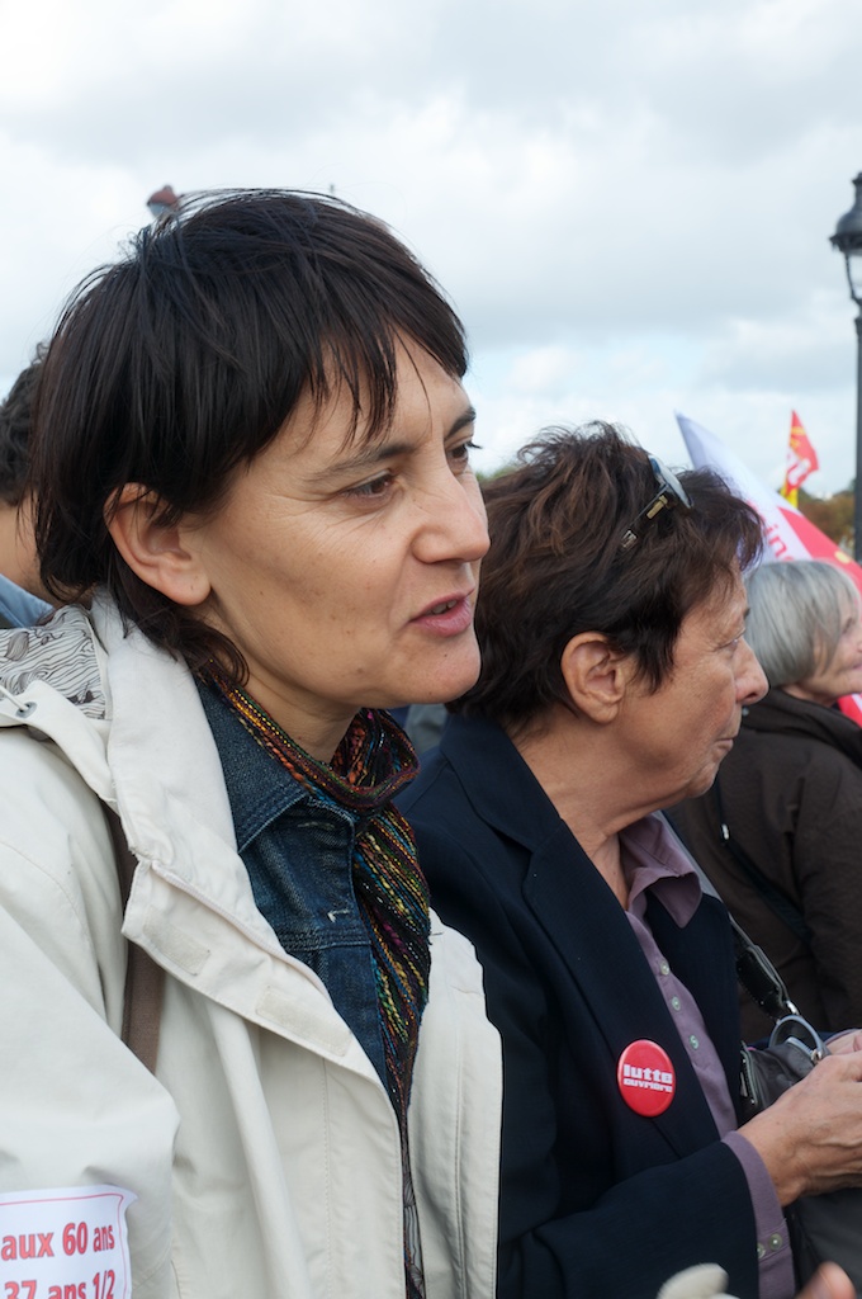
Prompt: Which is further into the scene, the red round badge or the denim jacket at (301,872)?
(a) the denim jacket
(b) the red round badge
Response: b

Prompt: What's the depth of the sunglasses on head in this frame?
(a) 143.7 centimetres
(b) 95.4 centimetres
Response: a

Prompt: Compute the depth of the coat lapel at (597,926) in camera coordinates.
(a) 356.1 centimetres
(b) 217.8 centimetres
(c) 582.3 centimetres
(d) 133.2 centimetres
Response: d

Prompt: Work out how far the spot at pixel (108,495) is from the camera's viewpoint.
(a) 30.5 centimetres
(b) 108.9 centimetres
(c) 57.6 centimetres
Response: b

Prompt: Distance, the red round badge at (645,1078) to the coat lapel at (597,926)?
(a) 15.0 centimetres
(b) 10.5 centimetres
(c) 30.7 centimetres
(d) 21.5 centimetres
Response: b

